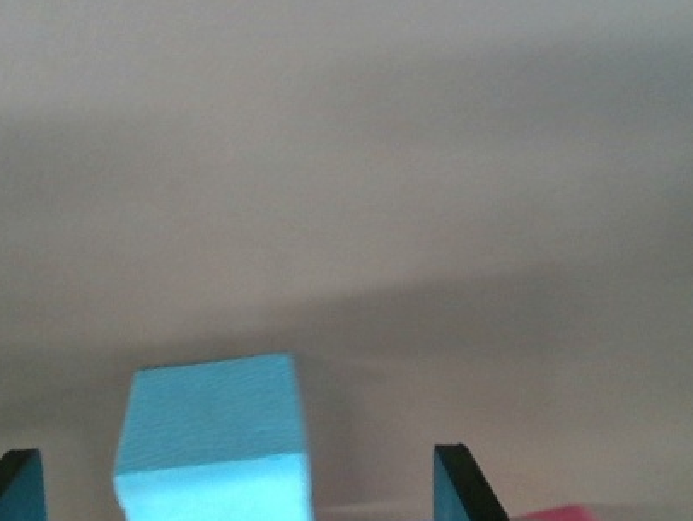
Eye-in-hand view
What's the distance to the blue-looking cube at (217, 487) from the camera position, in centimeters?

I'd estimate 20.1 cm.

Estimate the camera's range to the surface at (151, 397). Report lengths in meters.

Depth: 0.230 m.

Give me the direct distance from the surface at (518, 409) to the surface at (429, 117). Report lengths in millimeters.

My estimate is 128 mm.

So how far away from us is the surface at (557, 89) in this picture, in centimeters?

Estimated at 23.0 cm.

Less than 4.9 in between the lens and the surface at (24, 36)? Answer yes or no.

No

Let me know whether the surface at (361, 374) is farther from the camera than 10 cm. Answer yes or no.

Yes

